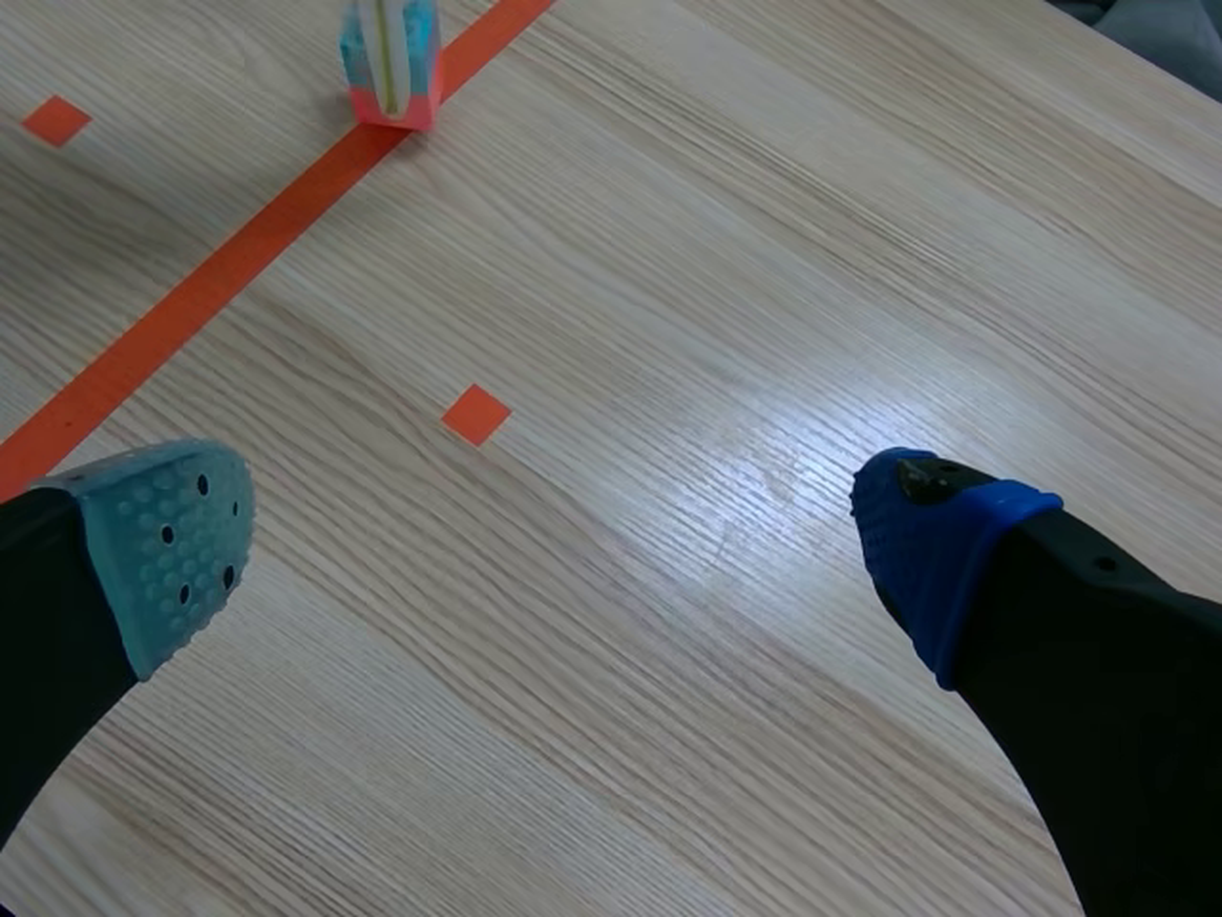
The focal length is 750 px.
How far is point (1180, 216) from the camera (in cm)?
39.5
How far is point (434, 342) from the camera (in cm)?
30.4
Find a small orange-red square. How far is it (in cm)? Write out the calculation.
Location: (478, 411)
Opposite edges: (459, 434), (492, 397)
Size in the image = sqrt((492 - 459)^2 + (434 - 397)^2) = 50 px
Real size: about 2.0 cm
Distance = focal length * real size / size in the image = 750 * 2.0 / 50 = 30.0 cm
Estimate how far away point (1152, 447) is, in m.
0.345
